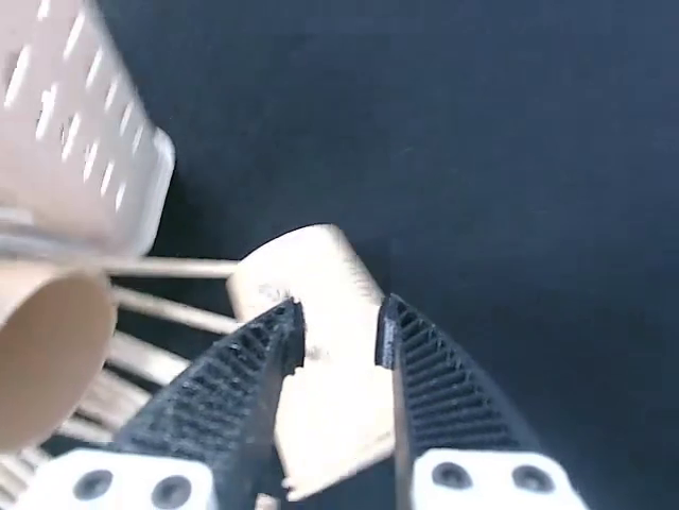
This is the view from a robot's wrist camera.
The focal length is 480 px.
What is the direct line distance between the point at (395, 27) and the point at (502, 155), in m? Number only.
0.097
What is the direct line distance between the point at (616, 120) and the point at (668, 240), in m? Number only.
0.070
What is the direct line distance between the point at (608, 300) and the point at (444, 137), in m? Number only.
0.118
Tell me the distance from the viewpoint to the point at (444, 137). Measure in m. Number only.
0.264
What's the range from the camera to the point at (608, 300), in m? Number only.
0.244
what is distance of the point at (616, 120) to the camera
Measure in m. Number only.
0.266
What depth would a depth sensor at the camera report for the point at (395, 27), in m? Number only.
0.279
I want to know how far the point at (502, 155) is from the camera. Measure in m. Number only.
0.261
